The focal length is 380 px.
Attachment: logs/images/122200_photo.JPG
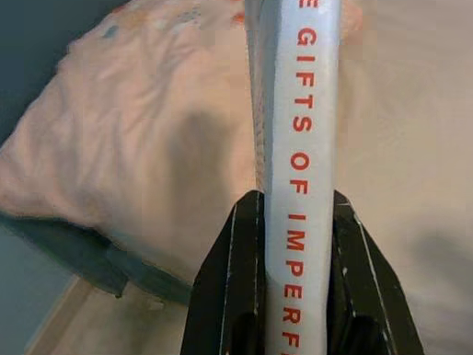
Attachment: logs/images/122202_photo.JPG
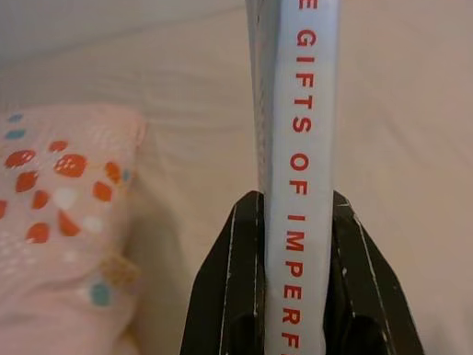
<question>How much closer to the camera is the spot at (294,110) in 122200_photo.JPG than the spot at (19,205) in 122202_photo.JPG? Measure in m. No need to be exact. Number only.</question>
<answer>0.34</answer>
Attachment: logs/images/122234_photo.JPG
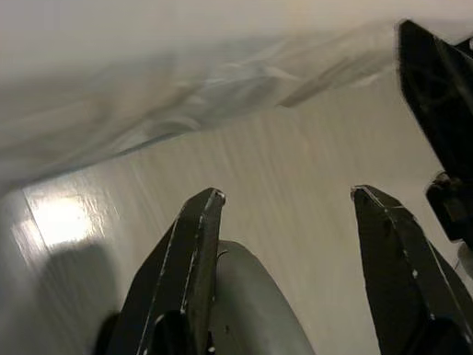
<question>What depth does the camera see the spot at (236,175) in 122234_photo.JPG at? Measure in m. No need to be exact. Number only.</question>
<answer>0.75</answer>
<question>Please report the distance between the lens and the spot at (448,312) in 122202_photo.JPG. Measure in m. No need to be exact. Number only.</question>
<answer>0.39</answer>
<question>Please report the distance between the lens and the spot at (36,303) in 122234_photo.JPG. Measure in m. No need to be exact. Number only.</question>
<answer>0.52</answer>
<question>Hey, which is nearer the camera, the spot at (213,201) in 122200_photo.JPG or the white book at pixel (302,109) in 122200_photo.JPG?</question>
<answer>white book at pixel (302,109) in 122200_photo.JPG</answer>
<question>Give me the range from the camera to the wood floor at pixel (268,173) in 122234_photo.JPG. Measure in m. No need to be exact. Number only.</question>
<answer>0.81</answer>
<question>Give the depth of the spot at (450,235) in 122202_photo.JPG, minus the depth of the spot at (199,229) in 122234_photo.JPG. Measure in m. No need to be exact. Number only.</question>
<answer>0.36</answer>
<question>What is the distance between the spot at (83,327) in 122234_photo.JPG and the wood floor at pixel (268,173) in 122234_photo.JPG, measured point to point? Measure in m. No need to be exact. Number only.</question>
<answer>0.44</answer>
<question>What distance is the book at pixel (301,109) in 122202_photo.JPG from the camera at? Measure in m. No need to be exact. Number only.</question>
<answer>0.06</answer>
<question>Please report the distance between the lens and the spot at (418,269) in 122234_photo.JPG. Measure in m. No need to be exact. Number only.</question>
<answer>0.07</answer>
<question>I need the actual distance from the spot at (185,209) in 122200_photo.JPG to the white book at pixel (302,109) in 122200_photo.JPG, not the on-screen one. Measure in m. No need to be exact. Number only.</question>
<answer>0.35</answer>
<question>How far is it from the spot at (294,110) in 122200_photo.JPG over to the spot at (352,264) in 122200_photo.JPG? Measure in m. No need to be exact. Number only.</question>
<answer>0.03</answer>
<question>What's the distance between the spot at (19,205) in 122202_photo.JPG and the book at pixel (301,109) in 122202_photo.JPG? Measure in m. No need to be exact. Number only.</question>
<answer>0.41</answer>
